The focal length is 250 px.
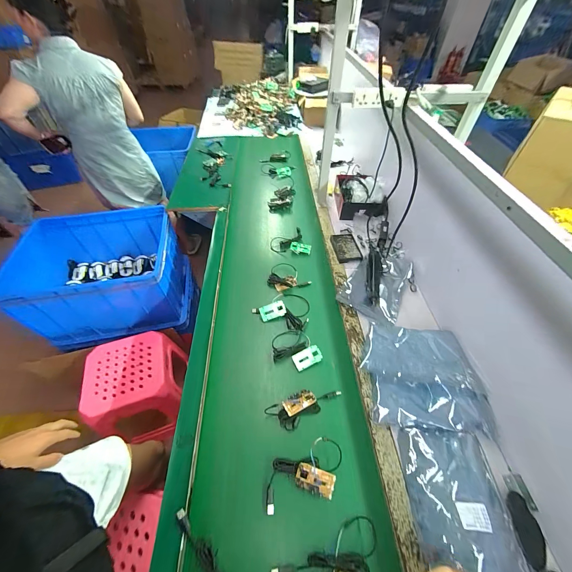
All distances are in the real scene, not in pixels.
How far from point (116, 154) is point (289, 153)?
3.359ft

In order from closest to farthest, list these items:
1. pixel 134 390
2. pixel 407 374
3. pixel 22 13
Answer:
1. pixel 407 374
2. pixel 134 390
3. pixel 22 13

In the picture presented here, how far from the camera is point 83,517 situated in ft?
1.397

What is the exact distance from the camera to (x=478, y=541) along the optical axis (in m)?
0.473

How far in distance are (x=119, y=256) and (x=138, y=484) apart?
111.0 cm

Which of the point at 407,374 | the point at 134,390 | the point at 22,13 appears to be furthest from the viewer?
the point at 22,13

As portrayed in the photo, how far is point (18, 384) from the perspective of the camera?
1.275 meters

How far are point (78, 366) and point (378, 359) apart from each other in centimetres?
151.8

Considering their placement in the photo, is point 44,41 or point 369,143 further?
point 369,143

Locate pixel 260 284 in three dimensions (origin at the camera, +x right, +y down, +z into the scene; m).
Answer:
(-0.101, -0.006, 1.013)

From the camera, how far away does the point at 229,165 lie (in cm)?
153.9

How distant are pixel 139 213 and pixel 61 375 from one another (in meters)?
0.940

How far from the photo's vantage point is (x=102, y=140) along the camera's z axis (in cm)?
142.1

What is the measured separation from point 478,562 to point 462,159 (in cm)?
86.7

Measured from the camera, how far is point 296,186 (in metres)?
1.356

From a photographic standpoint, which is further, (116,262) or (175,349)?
(116,262)

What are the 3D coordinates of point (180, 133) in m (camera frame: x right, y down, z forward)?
(-0.853, -1.234, 2.060)

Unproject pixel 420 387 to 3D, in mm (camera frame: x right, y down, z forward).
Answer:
(342, 257, 646)

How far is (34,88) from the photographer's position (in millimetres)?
1215

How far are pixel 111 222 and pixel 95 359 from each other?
682 mm

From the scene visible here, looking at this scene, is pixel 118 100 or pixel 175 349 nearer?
pixel 175 349

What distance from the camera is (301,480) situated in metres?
0.546

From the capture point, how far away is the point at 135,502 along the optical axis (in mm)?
766
